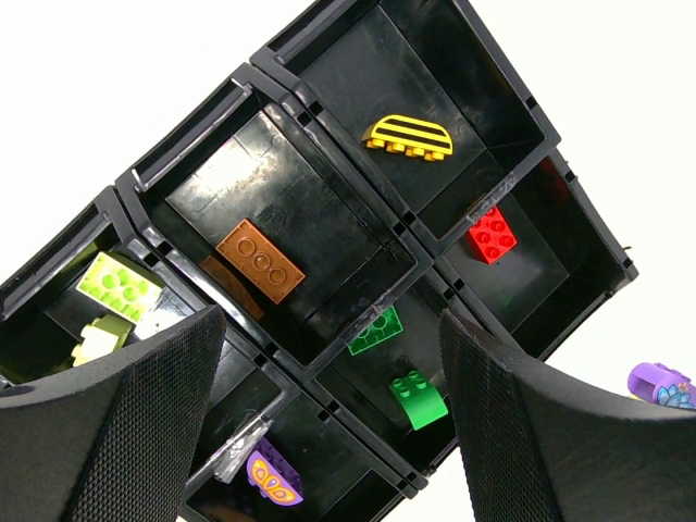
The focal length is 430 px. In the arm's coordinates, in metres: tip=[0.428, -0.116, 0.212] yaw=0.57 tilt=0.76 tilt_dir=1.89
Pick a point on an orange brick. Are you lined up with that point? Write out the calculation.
Orange brick: pixel (247, 249)
Where the gripper would land if lowered straight down: (284, 249)
Gap right in the picture ~ -0.029 m
Gap up in the picture ~ 0.001 m
Picture right, in the arm's axes = (cos(yaw), sin(yaw)) = (cos(0.57), sin(0.57)) = (0.842, 0.540)
Picture up, in the arm's axes = (-sin(yaw), cos(yaw)) = (-0.540, 0.842)
Move = gap right * picture right + gap up * picture up = -0.029 * (0.842, 0.540) + 0.001 * (-0.540, 0.842) = (-0.025, -0.015) m
Goal = tip + move = (0.428, -0.116) + (-0.025, -0.015) = (0.403, -0.131) m
Length of the move = sqrt((-0.025)**2 + (-0.015)**2) = 0.029 m
Lined up (within 0.02 m)? 0.029 >= 0.02, so no
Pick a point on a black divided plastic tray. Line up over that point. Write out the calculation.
Black divided plastic tray: pixel (361, 62)
Where the gripper would land if lowered straight down: (284, 249)
Gap right in the picture ~ 0.058 m
Gap up in the picture ~ 0.142 m
Picture right, in the arm's axes = (cos(yaw), sin(yaw)) = (cos(0.57), sin(0.57)) = (0.842, 0.540)
Picture up, in the arm's axes = (-sin(yaw), cos(yaw)) = (-0.540, 0.842)
Move = gap right * picture right + gap up * picture up = 0.058 * (0.842, 0.540) + 0.142 * (-0.540, 0.842) = (-0.028, 0.151) m
Goal = tip + move = (0.428, -0.116) + (-0.028, 0.151) = (0.400, 0.035) m
Length of the move = sqrt((-0.028)**2 + 0.151**2) = 0.154 m
Lined up to begin with (within 0.02 m)? 0.154 >= 0.02, so no
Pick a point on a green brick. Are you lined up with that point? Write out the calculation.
Green brick: pixel (419, 397)
Where the gripper would land if lowered straight down: (284, 249)
Gap right in the picture ~ 0.106 m
Gap up in the picture ~ -0.122 m
Picture right, in the arm's axes = (cos(yaw), sin(yaw)) = (cos(0.57), sin(0.57)) = (0.842, 0.540)
Picture up, in the arm's axes = (-sin(yaw), cos(yaw)) = (-0.540, 0.842)
Move = gap right * picture right + gap up * picture up = 0.106 * (0.842, 0.540) + (-0.122) * (-0.540, 0.842) = (0.155, -0.045) m
Goal = tip + move = (0.428, -0.116) + (0.155, -0.045) = (0.583, -0.161) m
Length of the move = sqrt(0.155**2 + (-0.045)**2) = 0.161 m
Lined up (within 0.02 m)? 0.161 >= 0.02, so no
